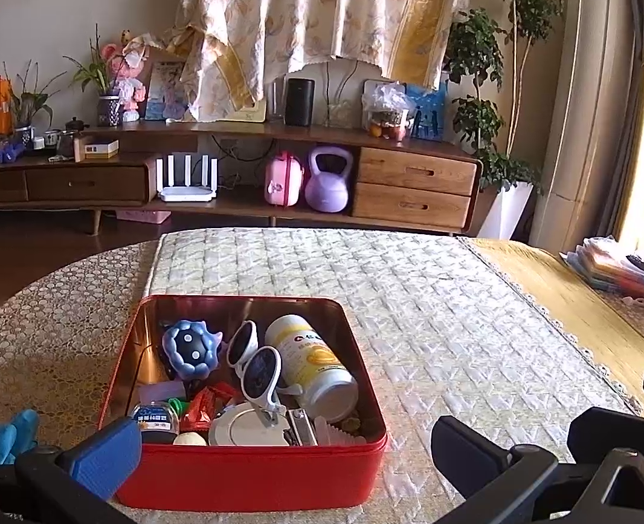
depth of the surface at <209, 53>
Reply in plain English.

The surface at <209, 53> appears at a camera distance of 168.8 centimeters.

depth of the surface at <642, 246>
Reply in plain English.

The surface at <642, 246> appears at a camera distance of 162.4 centimeters.

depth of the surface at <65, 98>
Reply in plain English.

The surface at <65, 98> appears at a camera distance of 180.9 centimeters.

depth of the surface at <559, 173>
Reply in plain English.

The surface at <559, 173> appears at a camera distance of 182.5 centimeters.

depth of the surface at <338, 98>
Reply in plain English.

The surface at <338, 98> appears at a camera distance of 198.3 centimeters.

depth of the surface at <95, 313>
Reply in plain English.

The surface at <95, 313> appears at a camera distance of 46.2 centimeters.

